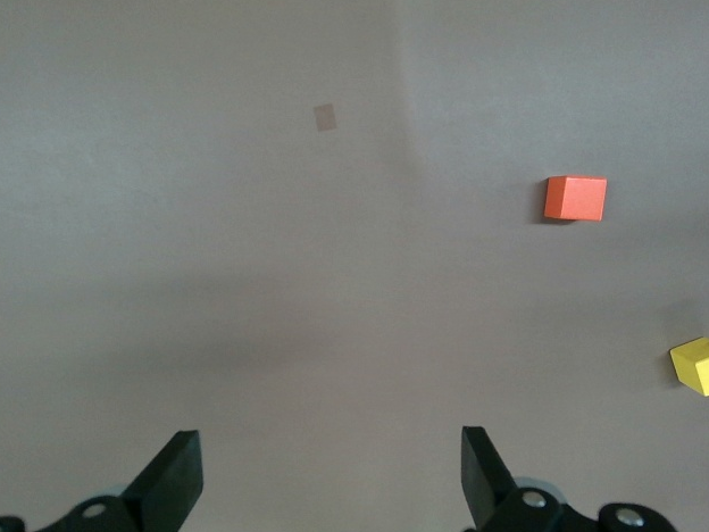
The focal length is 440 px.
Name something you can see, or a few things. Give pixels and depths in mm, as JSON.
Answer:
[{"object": "orange cube", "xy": [574, 198], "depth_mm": 498}]

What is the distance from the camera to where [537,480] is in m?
0.61

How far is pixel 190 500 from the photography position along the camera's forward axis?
5.56 inches

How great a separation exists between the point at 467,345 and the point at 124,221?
469 millimetres

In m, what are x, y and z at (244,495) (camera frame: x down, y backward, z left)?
(0.324, -0.619, 0.155)

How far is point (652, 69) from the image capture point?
519mm

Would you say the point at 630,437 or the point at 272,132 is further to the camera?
the point at 630,437

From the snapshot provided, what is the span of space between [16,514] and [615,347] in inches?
34.04

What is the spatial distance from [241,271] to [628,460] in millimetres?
594

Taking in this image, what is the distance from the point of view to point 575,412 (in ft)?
1.94

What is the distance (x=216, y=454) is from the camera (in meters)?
0.61

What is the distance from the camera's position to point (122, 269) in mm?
568

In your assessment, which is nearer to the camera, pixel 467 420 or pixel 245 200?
pixel 245 200

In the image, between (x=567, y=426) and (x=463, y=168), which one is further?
(x=567, y=426)

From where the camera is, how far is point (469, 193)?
1.794ft

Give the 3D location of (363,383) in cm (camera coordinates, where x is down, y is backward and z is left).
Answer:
(15.8, -58.9, -1.1)

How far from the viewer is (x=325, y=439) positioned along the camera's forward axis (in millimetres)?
603

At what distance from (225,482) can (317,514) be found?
13.8 centimetres
